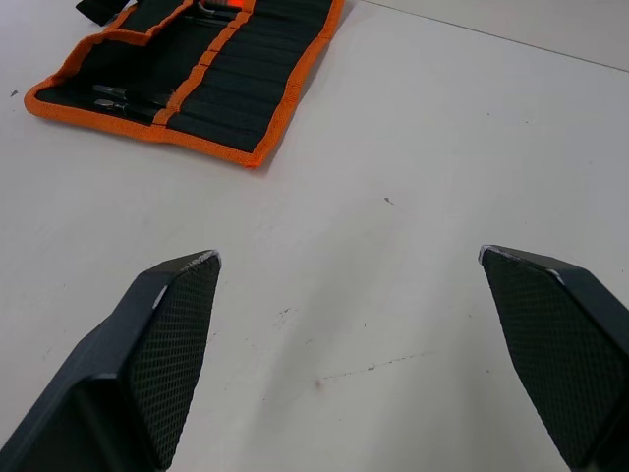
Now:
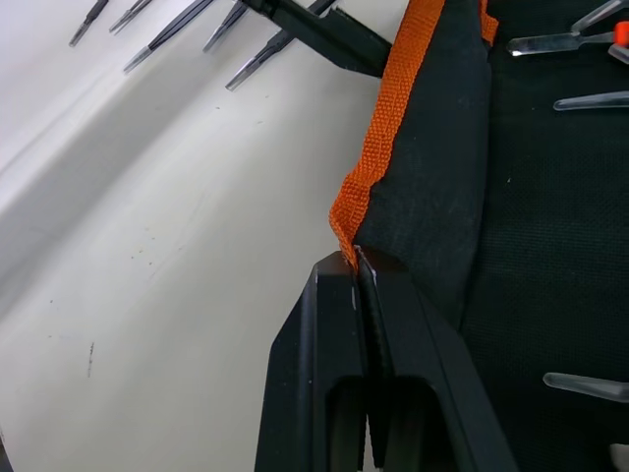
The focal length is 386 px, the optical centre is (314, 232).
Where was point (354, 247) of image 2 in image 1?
on the gripper
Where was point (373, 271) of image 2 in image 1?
on the gripper
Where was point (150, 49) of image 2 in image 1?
out of view
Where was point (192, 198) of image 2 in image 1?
out of view
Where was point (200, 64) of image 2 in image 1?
out of view
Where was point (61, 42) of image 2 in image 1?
out of view
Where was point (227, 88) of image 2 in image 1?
out of view
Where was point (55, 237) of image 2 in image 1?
out of view
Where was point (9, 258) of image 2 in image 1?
out of view
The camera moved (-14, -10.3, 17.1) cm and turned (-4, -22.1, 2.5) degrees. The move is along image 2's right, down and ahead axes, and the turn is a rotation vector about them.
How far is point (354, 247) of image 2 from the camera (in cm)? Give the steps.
Match in image 1: it moves with the camera, so can't triangulate
Depth ≈ 9.7 cm
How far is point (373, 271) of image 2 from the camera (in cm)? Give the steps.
Match in image 1: it moves with the camera, so can't triangulate
Depth ≈ 7.6 cm
